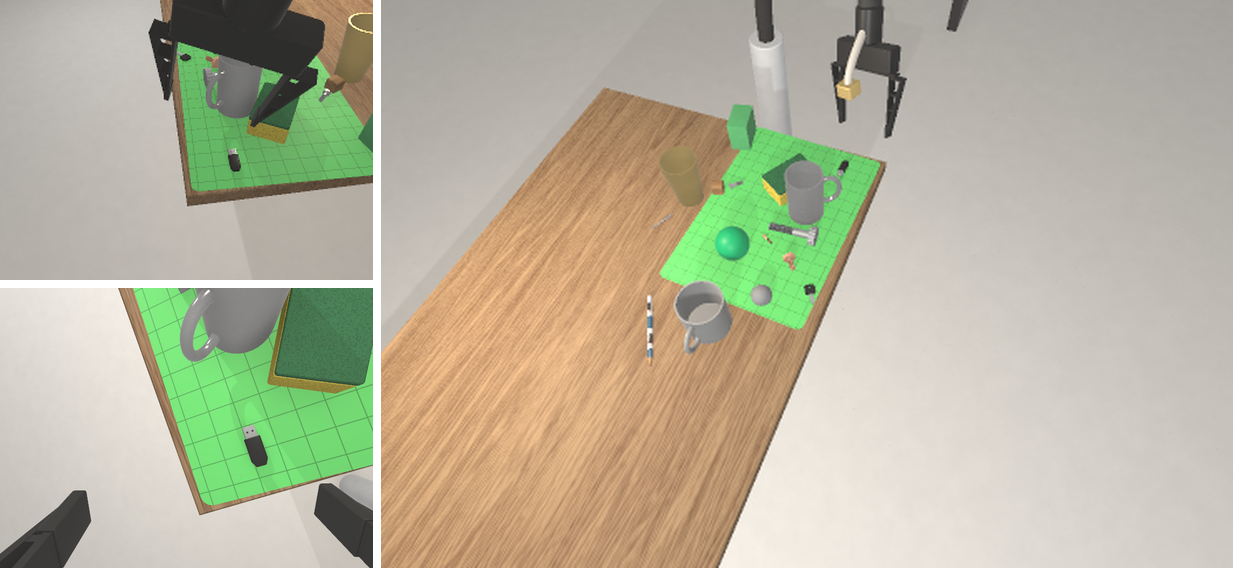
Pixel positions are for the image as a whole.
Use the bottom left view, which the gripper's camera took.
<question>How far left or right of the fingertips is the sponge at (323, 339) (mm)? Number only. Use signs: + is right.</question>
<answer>103</answer>
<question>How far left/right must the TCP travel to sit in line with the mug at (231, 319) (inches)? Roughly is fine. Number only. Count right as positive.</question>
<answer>1</answer>
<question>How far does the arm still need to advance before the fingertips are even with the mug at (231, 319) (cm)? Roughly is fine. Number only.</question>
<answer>8</answer>
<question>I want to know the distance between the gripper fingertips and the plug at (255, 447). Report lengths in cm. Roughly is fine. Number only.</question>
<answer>12</answer>
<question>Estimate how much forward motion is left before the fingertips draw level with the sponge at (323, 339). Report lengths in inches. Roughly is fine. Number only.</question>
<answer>3</answer>
